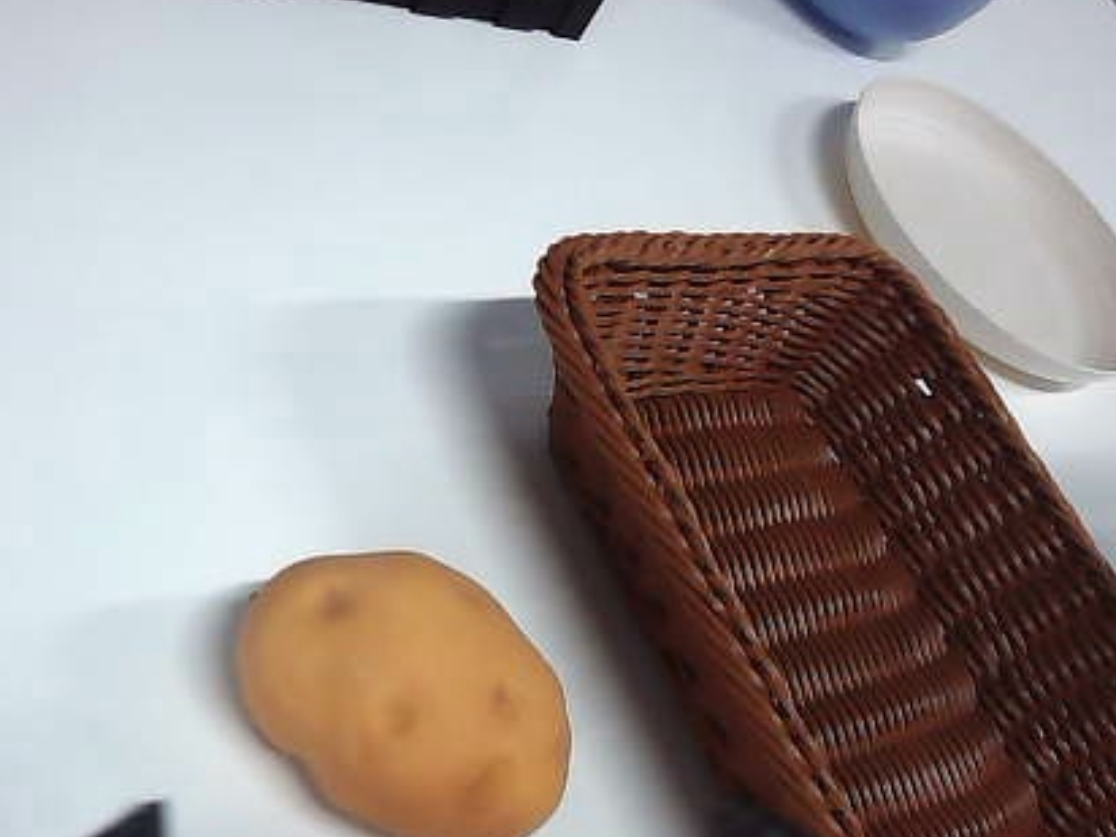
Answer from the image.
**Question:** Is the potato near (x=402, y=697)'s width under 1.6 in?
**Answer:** nope

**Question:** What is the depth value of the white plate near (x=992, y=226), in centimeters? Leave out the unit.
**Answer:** 69.3

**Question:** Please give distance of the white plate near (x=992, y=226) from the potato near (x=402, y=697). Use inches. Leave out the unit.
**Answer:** 22.1

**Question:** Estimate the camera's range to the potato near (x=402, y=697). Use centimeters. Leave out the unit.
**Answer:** 29.1

